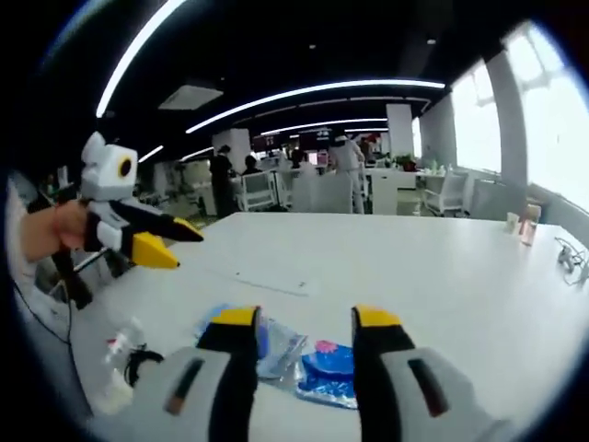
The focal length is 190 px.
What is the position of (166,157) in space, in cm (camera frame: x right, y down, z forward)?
(-412.8, -199.8, 450.0)

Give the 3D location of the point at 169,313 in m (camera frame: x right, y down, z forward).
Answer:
(-0.329, 0.221, 0.355)

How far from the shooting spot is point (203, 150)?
17.654 feet

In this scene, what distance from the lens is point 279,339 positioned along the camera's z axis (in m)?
0.28

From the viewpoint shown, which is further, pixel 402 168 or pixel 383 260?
pixel 402 168

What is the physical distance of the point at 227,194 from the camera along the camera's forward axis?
3.60 m

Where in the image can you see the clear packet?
(274,346)

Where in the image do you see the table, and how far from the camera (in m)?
[433, 267], 0.436 m

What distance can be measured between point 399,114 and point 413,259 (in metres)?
5.28

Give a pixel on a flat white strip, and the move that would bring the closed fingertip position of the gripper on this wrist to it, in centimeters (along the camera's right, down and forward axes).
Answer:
(274,280), offset (-8.5, 9.2, 35.8)

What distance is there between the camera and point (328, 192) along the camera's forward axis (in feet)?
4.16

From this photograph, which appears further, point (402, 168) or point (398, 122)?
point (398, 122)

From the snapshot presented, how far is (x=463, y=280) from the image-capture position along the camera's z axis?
13.86 inches

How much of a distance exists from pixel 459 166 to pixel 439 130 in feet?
4.26

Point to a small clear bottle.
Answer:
(119, 350)

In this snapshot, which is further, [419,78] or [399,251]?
[419,78]

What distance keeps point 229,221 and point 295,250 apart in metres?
0.59

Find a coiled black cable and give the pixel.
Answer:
(139, 361)

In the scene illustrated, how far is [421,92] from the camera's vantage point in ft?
10.54

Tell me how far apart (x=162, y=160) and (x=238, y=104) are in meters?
2.96

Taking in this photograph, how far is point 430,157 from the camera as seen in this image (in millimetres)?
4280

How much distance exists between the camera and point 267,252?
64.3cm
